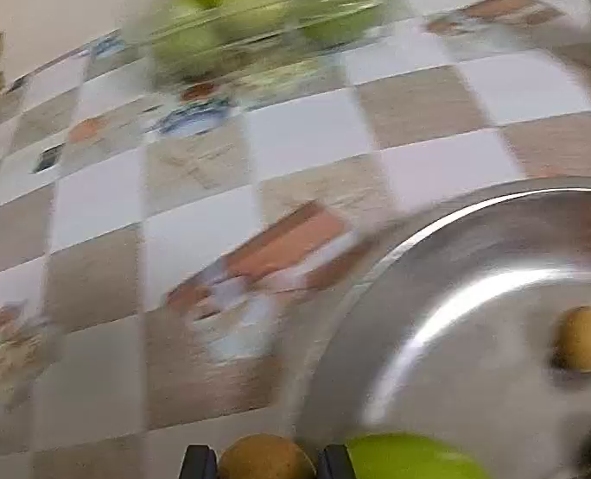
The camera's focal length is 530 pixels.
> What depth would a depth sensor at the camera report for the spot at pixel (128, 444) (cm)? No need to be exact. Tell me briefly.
Approximately 21 centimeters.
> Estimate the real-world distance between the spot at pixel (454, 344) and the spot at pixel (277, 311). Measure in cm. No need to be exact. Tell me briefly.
The distance is about 8 centimeters.
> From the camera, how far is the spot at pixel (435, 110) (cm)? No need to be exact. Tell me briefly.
Roughly 29 centimeters.
